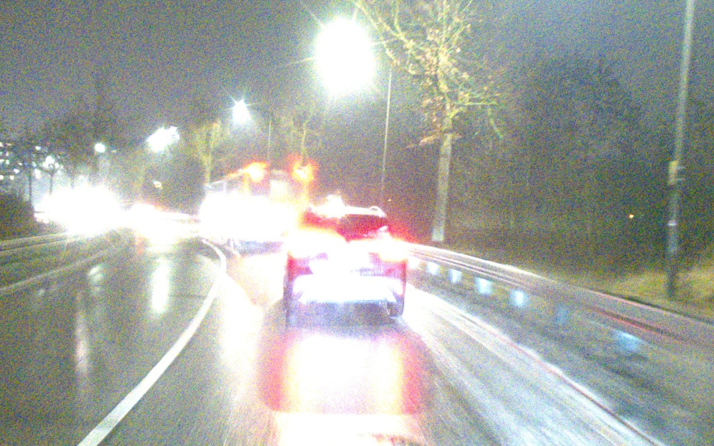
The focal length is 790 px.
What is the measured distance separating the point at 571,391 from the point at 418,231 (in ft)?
13.1

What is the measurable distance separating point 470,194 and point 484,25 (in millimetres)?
14992

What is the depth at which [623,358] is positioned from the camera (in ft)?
25.7

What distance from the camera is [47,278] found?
1718 centimetres

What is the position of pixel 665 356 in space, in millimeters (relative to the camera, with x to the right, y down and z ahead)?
(3097, 1281, 7993)

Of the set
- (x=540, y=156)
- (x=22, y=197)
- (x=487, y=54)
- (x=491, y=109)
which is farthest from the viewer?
(x=22, y=197)

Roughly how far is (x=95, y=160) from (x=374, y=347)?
33.7 metres

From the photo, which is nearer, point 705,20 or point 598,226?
point 705,20

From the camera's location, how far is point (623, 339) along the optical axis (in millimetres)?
8100

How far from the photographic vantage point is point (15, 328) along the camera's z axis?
1010 centimetres

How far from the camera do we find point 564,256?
27204 mm

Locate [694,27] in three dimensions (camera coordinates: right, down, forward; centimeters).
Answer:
(621, -343, 1449)

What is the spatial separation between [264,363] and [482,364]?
2.21 metres

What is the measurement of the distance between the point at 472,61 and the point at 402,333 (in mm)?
9334

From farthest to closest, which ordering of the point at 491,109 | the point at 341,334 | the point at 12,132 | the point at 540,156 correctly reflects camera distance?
1. the point at 12,132
2. the point at 540,156
3. the point at 491,109
4. the point at 341,334

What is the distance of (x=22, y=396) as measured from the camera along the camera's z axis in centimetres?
652

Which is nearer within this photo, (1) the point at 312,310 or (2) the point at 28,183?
(1) the point at 312,310

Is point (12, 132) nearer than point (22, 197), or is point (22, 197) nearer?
point (22, 197)

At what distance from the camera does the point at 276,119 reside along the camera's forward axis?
4342cm

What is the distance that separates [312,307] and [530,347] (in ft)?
9.80

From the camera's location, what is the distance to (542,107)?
31.5 m

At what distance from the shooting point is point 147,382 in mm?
7045

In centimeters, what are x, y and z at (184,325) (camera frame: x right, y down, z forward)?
(-225, 127, 1040)
